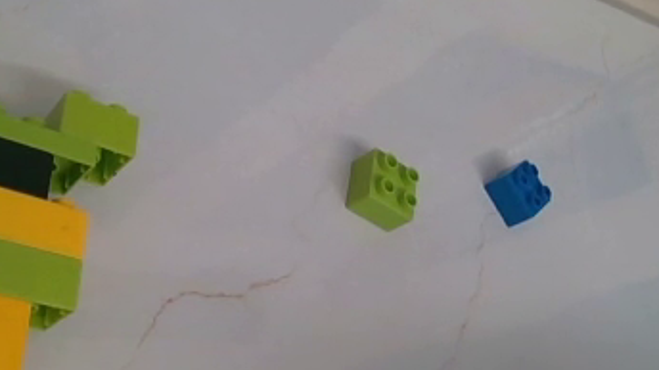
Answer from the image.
> If the loose lime brick located at x=382, y=188 were nudged slightly to the right from the camera's view, would the loose lime brick located at x=382, y=188 and the small blue brick located at x=518, y=192 end up further apart or closer together?
1: closer together 2: further apart
1: closer together
> A person faces the camera. To push the small blue brick located at x=518, y=192 toward the loose lime brick located at x=382, y=188, which way should they slide it, their left or right?
1: left 2: right
2: right
